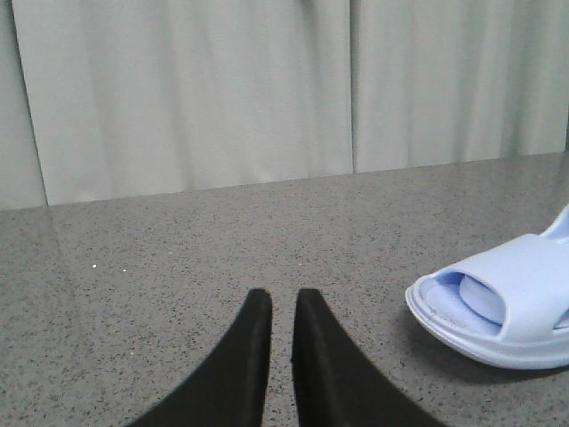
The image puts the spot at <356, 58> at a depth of 607 millimeters.
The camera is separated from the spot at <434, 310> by 280 millimeters.
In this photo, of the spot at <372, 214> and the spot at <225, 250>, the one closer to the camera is the spot at <225, 250>.
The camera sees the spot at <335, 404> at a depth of 66 millimeters.
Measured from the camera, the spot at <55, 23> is 489 millimeters away.
